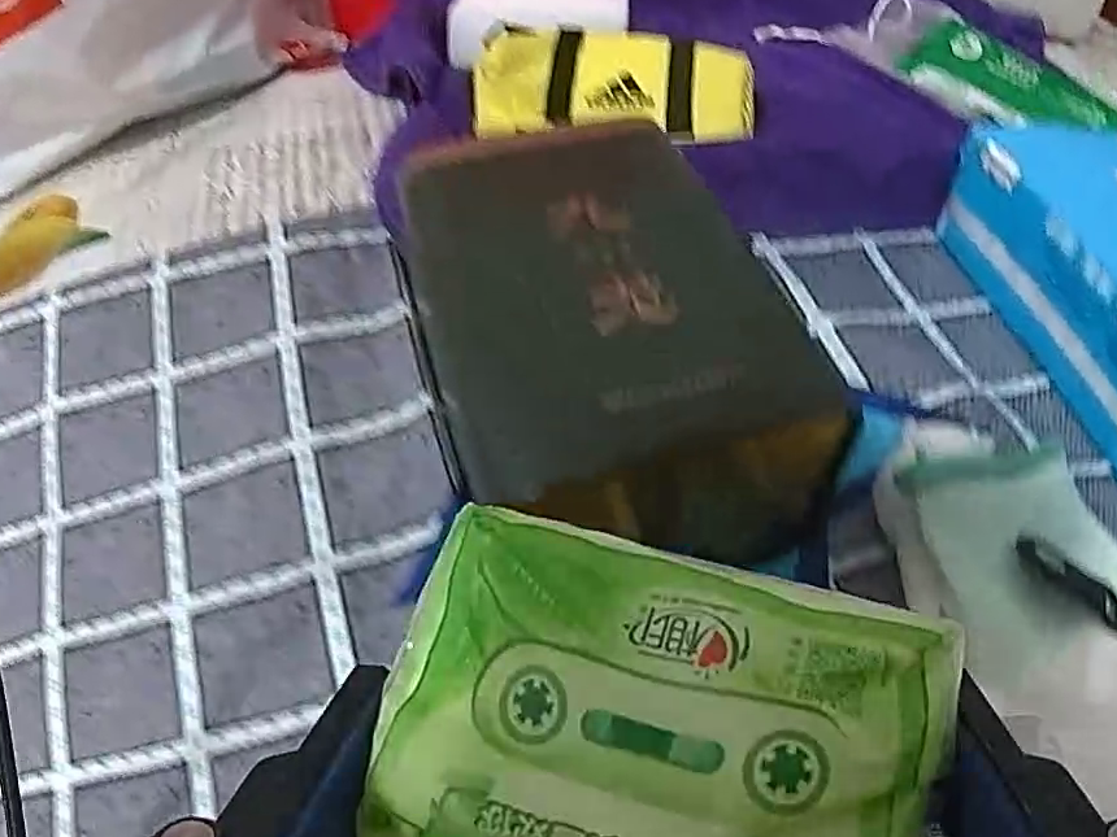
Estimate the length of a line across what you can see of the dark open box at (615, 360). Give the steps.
Actual size ≈ 8.2 cm
Opposite edges: (437, 400), (803, 319)
Size in the image = √((803 - 437)² + (400 - 319)²) = 375 px
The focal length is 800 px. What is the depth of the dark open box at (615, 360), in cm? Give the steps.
Distance = focal length · actual size / size in the image = 800 · 8.2 / 375 = 17.5 cm
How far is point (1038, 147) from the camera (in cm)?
24.8
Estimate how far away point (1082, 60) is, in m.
0.472
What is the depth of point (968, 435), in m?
0.214
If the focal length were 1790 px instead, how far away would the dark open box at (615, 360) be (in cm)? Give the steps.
Distance = focal length · actual size / size in the image = 1790 · 8.2 / 375 = 39.1 cm
